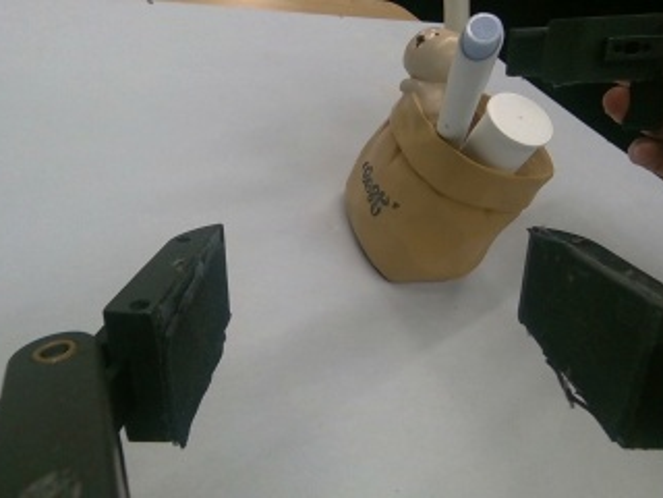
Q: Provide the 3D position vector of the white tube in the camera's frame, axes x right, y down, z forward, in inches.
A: (2.6, -1.7, 6.4)
